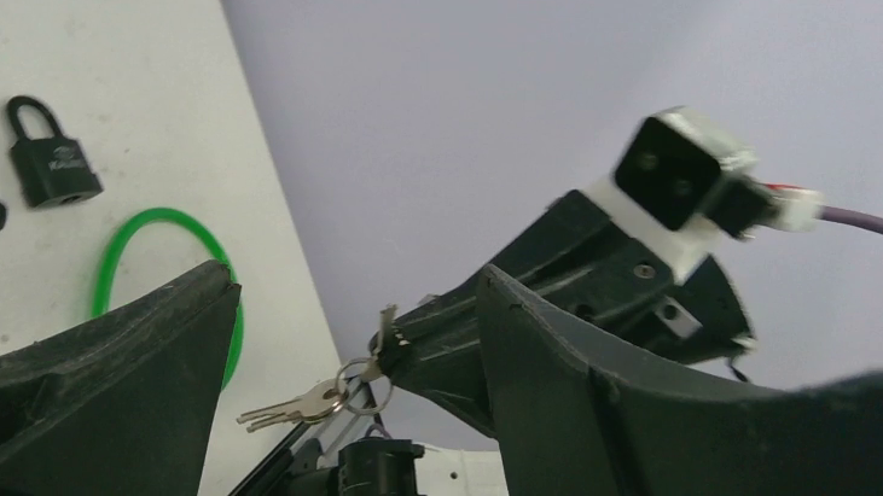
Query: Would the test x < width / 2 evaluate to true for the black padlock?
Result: Yes.
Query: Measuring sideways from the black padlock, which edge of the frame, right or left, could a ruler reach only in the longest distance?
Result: Right.
